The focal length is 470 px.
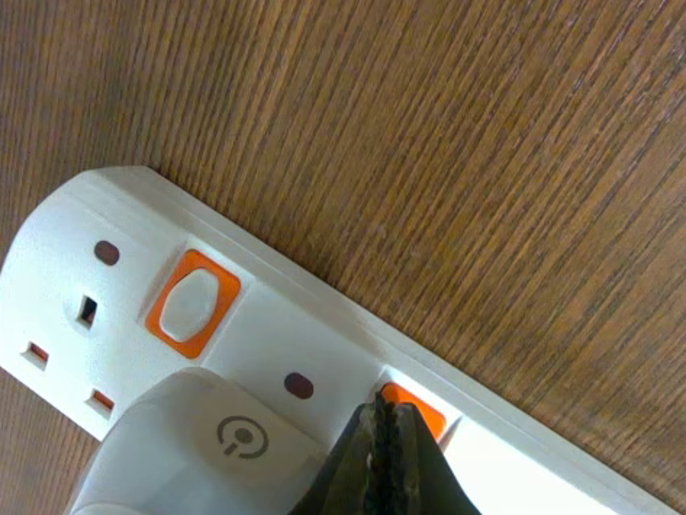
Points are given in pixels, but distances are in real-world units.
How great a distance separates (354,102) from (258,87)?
1.01 inches

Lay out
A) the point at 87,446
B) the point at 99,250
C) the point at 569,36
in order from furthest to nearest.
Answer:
the point at 87,446 > the point at 99,250 > the point at 569,36

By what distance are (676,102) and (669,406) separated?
0.066 m

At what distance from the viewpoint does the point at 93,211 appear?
11.3 centimetres

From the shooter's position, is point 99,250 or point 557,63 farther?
point 99,250

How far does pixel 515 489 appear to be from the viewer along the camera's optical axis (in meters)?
0.094

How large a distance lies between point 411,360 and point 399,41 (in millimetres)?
71

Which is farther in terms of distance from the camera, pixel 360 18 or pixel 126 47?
pixel 126 47

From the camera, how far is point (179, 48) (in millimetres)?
123

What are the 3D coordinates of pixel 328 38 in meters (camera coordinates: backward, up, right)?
(-0.108, 0.050, -0.003)

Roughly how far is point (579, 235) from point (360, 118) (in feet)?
0.183

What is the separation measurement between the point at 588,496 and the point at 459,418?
30mm

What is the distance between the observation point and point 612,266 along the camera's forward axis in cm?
9.7

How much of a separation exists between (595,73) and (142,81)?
111mm

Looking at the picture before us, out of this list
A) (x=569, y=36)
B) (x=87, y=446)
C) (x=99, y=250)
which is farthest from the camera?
(x=87, y=446)

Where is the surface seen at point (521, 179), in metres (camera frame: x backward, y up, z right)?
(-0.100, 0.017, 0.039)

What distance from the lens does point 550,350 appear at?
4.19 inches

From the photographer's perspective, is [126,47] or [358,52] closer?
[358,52]

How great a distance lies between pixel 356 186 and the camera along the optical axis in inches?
4.49

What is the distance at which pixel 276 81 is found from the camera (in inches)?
4.56

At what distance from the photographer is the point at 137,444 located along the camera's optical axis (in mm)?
83

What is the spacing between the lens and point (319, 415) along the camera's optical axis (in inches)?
4.06

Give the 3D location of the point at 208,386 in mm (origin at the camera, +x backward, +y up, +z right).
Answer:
(-93, -25, -26)
